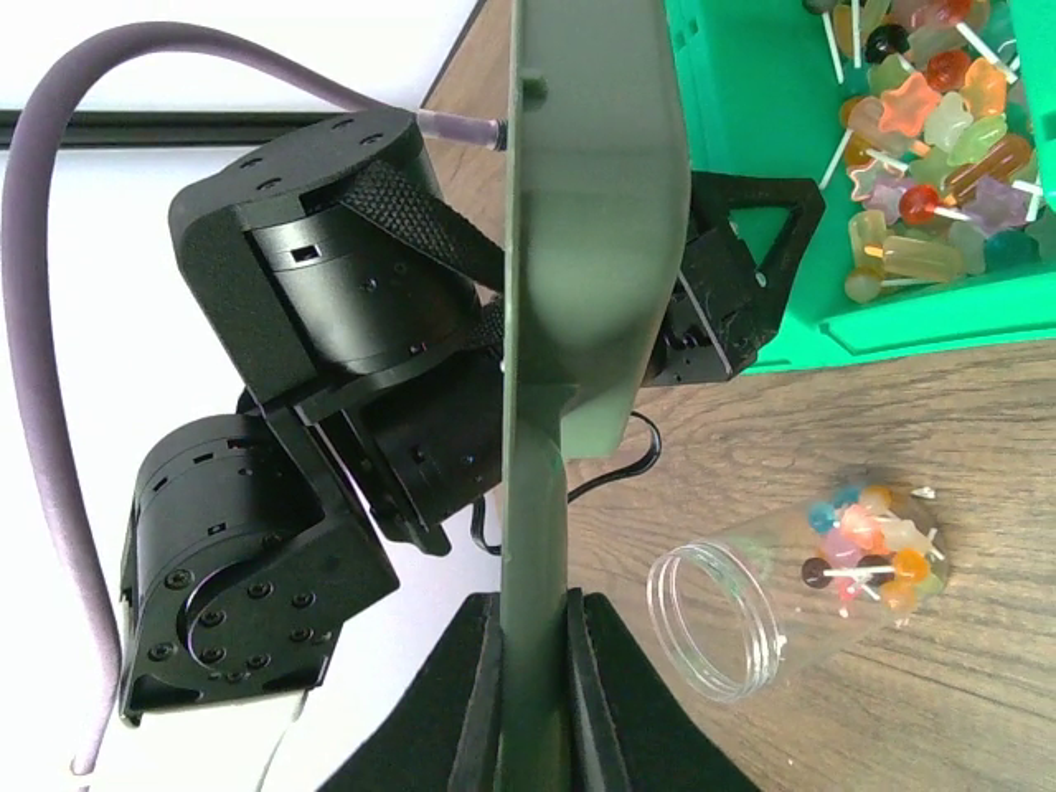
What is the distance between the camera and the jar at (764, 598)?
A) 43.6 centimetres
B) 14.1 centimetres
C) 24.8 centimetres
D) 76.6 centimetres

C)

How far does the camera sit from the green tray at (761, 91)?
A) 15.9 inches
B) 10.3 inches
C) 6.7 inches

B)

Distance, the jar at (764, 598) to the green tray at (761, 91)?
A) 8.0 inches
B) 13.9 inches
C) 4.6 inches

A)

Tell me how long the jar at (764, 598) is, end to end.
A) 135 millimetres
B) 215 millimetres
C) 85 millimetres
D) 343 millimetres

A)

